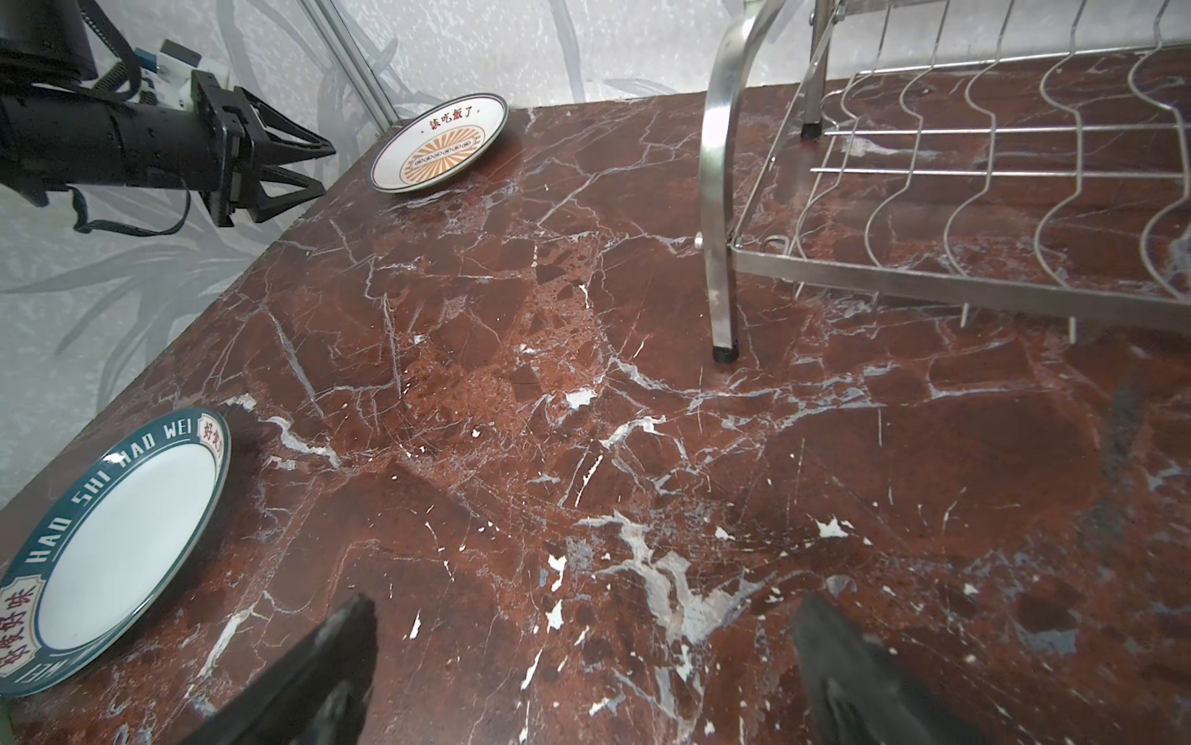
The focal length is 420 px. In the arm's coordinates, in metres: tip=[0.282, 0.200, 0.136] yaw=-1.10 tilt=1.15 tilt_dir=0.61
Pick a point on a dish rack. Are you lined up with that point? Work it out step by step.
Dish rack: at (719, 193)
Where the gripper would land if it went straight down: (667, 670)
Gap right in the picture ≈ 0.059 m
Gap up in the picture ≈ 0.156 m
Picture right, in the arm's axes = (cos(yaw), sin(yaw)) = (cos(-1.10), sin(-1.10)) = (0.454, -0.891)
Picture up, in the arm's axes = (-sin(yaw), cos(yaw)) = (0.891, 0.454)
Move = gap right * picture right + gap up * picture up = 0.059 * (0.454, -0.891) + 0.156 * (0.891, 0.454) = (0.166, 0.018) m
New position = tip + move = (0.282, 0.200) + (0.166, 0.018) = (0.448, 0.218) m
Distance to move = sqrt(0.166^2 + 0.018^2) = 0.167 m
Lined up (within 0.02 m)? 0.167 >= 0.02, so no
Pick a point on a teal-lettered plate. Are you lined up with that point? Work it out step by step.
Teal-lettered plate: at (115, 554)
Where the gripper would land if it went straight down: (667, 670)
Gap right in the picture ≈ -0.426 m
Gap up in the picture ≈ 0.079 m
Picture right, in the arm's axes = (cos(yaw), sin(yaw)) = (cos(-1.10), sin(-1.10)) = (0.454, -0.891)
Picture up, in the arm's axes = (-sin(yaw), cos(yaw)) = (0.891, 0.454)
Move = gap right * picture right + gap up * picture up = -0.426 * (0.454, -0.891) + 0.079 * (0.891, 0.454) = (-0.123, 0.415) m
New position = tip + move = (0.282, 0.200) + (-0.123, 0.415) = (0.159, 0.615) m
Distance to move = sqrt((-0.123)^2 + 0.415^2) = 0.433 m
Lined up (within 0.02 m)? 0.433 >= 0.02, so no
